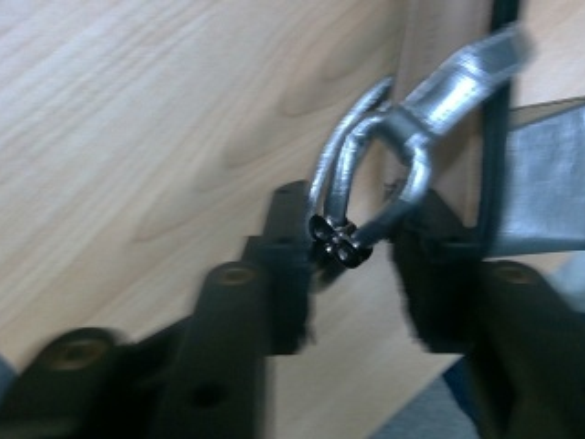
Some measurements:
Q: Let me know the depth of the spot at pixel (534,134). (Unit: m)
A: 0.111 m.
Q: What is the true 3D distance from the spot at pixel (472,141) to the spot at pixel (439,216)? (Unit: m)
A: 0.020 m.
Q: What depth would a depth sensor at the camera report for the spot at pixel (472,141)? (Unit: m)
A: 0.091 m.
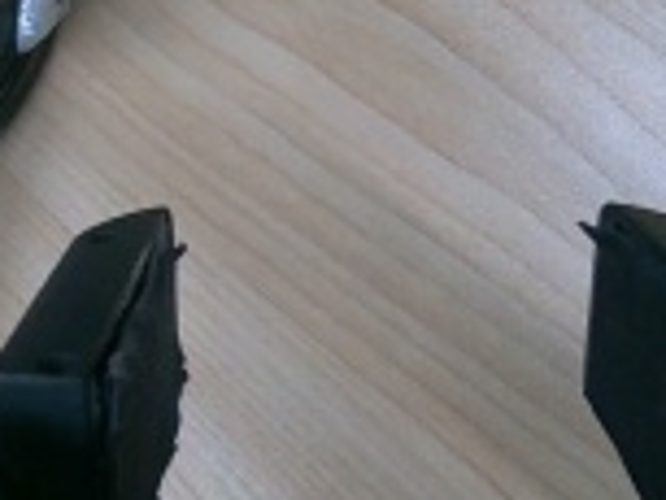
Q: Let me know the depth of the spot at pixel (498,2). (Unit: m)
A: 0.189 m.
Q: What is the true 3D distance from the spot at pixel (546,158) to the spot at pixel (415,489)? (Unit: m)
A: 0.068 m.
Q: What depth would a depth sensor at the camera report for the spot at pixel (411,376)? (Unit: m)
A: 0.179 m.
